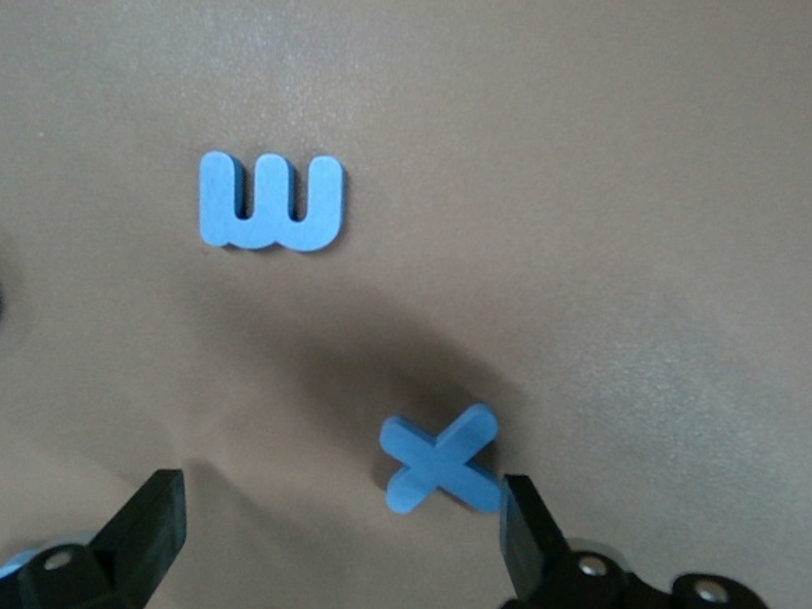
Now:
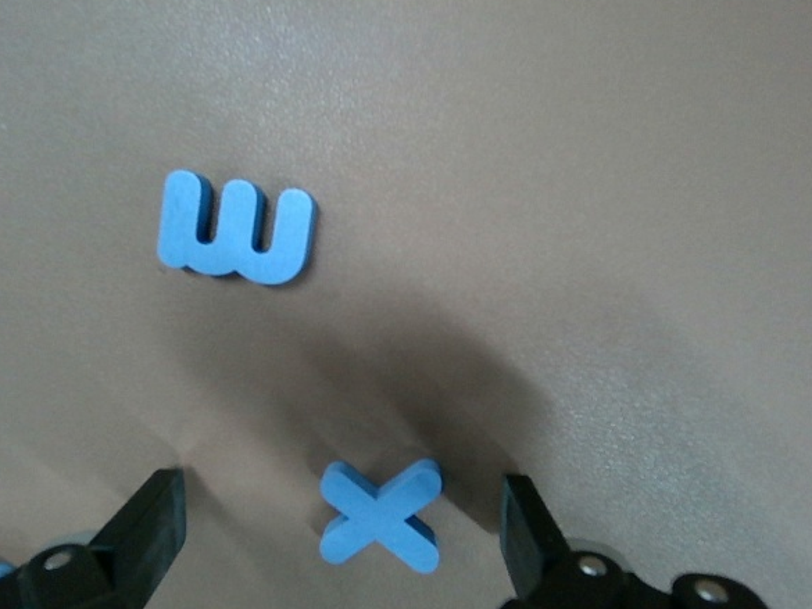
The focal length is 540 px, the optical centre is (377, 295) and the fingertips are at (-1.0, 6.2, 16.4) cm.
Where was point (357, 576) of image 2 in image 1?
[424, 524]
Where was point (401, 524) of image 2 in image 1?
[462, 468]
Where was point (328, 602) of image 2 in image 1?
[399, 553]
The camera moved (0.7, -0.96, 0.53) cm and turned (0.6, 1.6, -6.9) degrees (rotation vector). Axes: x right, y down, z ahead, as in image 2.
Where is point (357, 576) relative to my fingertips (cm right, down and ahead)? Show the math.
Match in image 1: (424, 524)
Lens distortion: small
Without the rotation = (424, 524) rotated by (-0.6, -1.6, 6.9) degrees = (381, 533)
Shift in y = 533 − 576 = -43 px
Pixels from centre = 533 − 295 = 238 px
Depth = (focal length × move down − pixels from centre × move ahead) ÷ shift = (540 × (-0.96) − 238 × 0.53) ÷ (-43) = (-518.4 − 126.14) ÷ (-43) = -644.54 ÷ (-43) = 15.0 cm
Right of the camera = (x − centre x) × depth ÷ focal length = (357 − 377) × 15.0 ÷ 540 = -0.6 cm
Down from the camera = (y − centre y) × depth ÷ focal length = (576 − 295) × 15.0 ÷ 540 = 7.8 cm
Offset = (right, down, depth) − fingertips = (-0.6, 7.8, 15.0) − (-1.0, 6.2, 16.4) = (0.4, 1.6, -1.4) cm
Between the fingers? maybe
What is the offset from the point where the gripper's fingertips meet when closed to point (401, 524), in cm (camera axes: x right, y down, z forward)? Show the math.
Match in image 1: (462, 468)
Lens distortion: small
Without the rotation = (462, 468) rotated by (-0.6, -1.6, 6.9) degrees = (425, 482)
Shift in y = 482 − 524 = -42 px
Pixels from centre = 482 − 295 = 187 px
Depth = (focal length × move down − pixels from centre × move ahead) ÷ shift = (540 × (-0.96) − 187 × 0.53) ÷ (-42) = (-518.4 − 99.11) ÷ (-42) = -617.51 ÷ (-42) = 14.7 cm
Right of the camera = (x − centre x) × depth ÷ focal length = (401 − 377) × 14.7 ÷ 540 = 0.7 cm
Down from the camera = (y − centre y) × depth ÷ focal length = (524 − 295) × 14.7 ÷ 540 = 6.2 cm
Offset = (right, down, depth) − fingertips = (0.7, 6.2, 14.7) − (-1.0, 6.2, 16.4) = (1.7, 0.0, -1.7) cm
Between the fingers? yes
